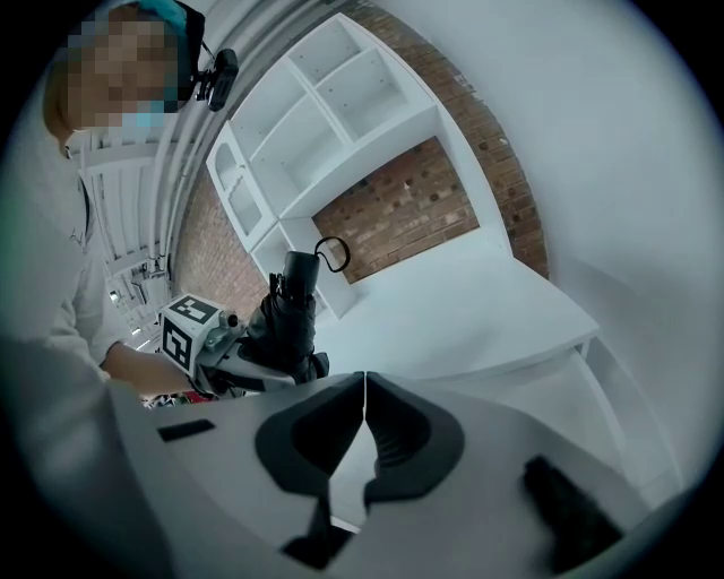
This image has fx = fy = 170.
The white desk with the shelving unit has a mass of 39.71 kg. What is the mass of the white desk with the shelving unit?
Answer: Its mass is 39.71 kg.
Do you think the surface at (480, 150) or the surface at (453, 137) is closer to the camera?
Answer: the surface at (453, 137)
what depth is the umbrella located at (293, 312) at
A rough figure will do.
Answer: 18 cm from the camera.
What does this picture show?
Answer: A fisheye view from a gripper shows a person in a white top and head-mounted gear using another gripper to hold a dark object with a wrist loop, beside a white desk with shelves against a brick wall.
I'm wondering how far the surface at (416, 206) is from the umbrella located at (293, 312). A rough figure will do.
Answer: Approximately 78 cm.
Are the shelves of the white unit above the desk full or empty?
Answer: The shelves look empty.
